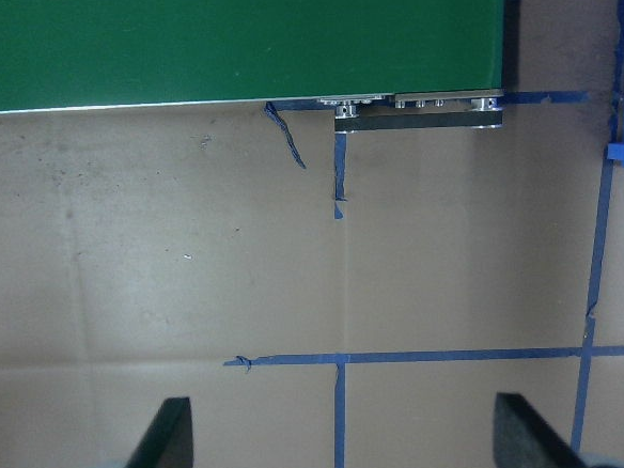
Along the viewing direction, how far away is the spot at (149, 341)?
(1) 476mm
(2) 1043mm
1
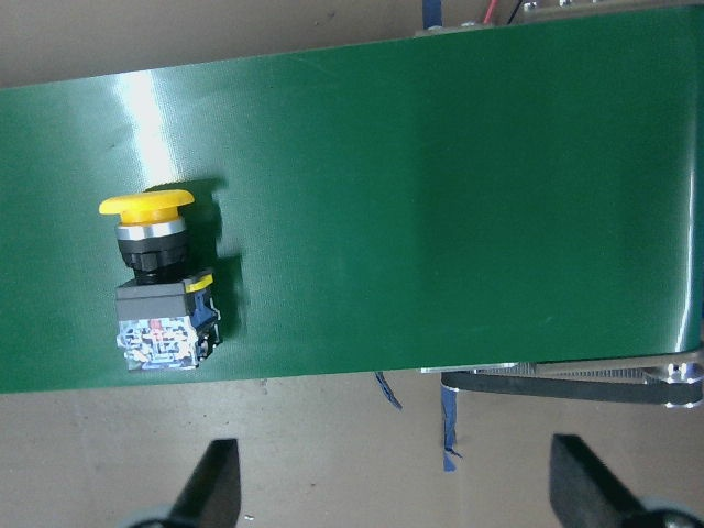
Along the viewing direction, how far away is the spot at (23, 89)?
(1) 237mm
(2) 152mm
1
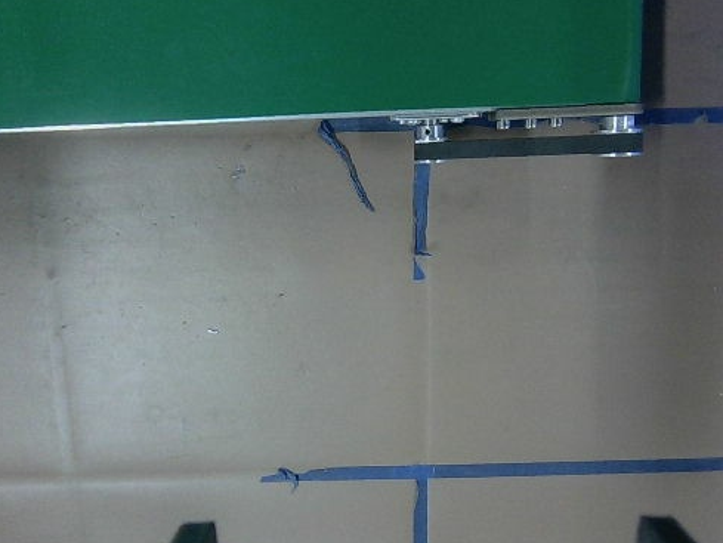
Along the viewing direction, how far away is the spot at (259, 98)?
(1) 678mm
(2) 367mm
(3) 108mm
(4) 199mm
2
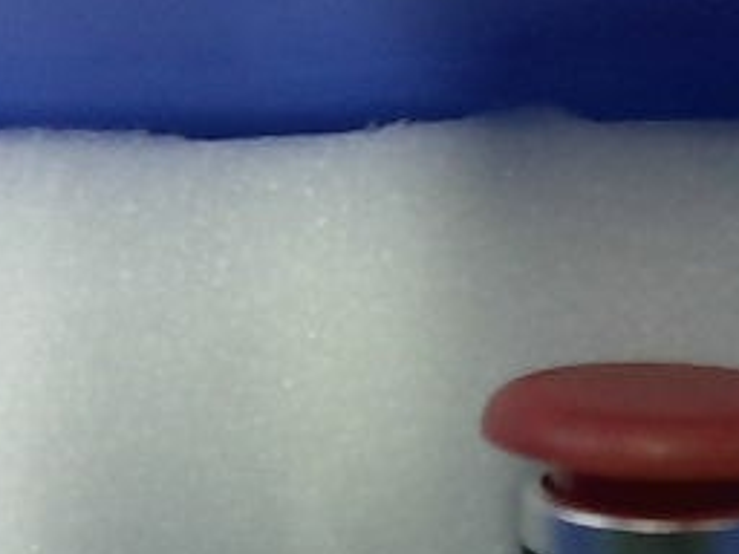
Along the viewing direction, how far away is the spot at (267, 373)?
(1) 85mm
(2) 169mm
2
